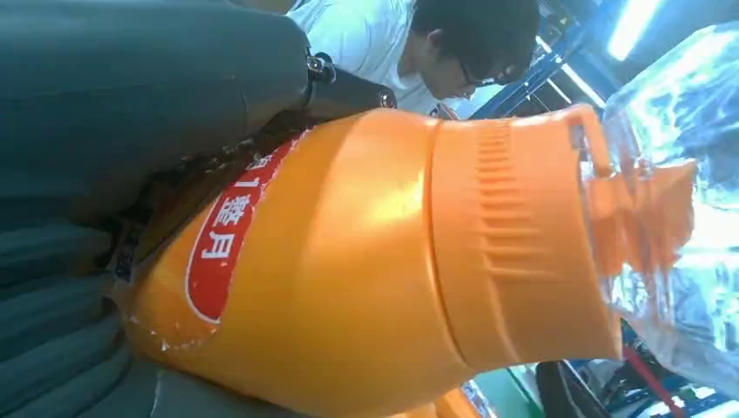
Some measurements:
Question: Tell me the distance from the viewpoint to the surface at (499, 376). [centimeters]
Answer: About 68.3 cm from the camera.

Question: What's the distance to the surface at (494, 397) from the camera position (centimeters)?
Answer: It's about 61.3 cm away.

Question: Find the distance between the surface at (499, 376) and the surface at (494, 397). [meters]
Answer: 0.077 m

